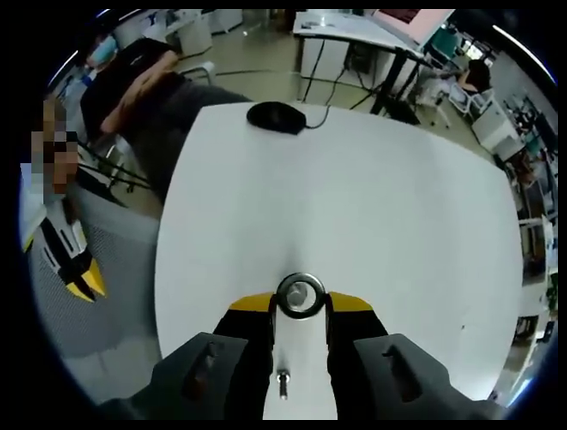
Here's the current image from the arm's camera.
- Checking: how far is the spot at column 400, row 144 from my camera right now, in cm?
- About 32.1 cm
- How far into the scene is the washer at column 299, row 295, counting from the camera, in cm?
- About 18.1 cm
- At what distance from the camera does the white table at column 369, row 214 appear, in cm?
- About 26.7 cm
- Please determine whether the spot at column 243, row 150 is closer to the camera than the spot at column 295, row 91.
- Yes
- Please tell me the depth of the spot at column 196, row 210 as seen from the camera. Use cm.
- About 25.2 cm
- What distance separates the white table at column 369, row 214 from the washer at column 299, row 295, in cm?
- About 16.5 cm
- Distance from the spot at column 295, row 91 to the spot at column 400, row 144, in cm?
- About 152.8 cm
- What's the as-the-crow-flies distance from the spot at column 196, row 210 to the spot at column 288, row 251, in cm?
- About 15.5 cm
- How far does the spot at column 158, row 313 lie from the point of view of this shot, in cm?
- About 19.5 cm
